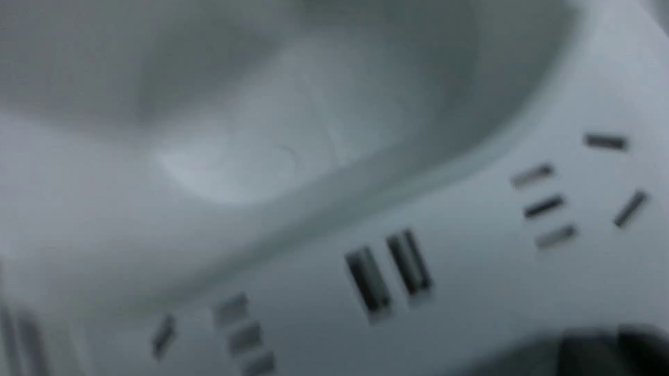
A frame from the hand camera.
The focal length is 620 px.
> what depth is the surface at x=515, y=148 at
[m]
About 0.114 m
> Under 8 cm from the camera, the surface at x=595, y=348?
No
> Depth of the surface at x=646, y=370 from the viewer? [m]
About 0.097 m
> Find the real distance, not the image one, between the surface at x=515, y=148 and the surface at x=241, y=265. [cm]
About 5.7 cm
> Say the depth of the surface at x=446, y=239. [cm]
About 11.7 cm
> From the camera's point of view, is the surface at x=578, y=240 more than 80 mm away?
Yes
